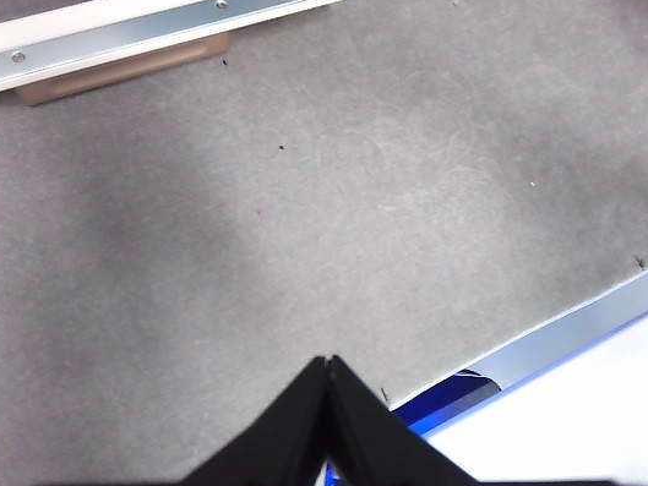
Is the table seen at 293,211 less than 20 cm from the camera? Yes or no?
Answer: No
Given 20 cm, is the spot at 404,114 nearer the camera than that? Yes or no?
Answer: No
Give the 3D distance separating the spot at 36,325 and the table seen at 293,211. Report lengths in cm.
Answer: 16.3 cm
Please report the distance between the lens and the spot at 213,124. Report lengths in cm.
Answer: 36.9 cm
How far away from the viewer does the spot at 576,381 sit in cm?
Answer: 36.3 cm
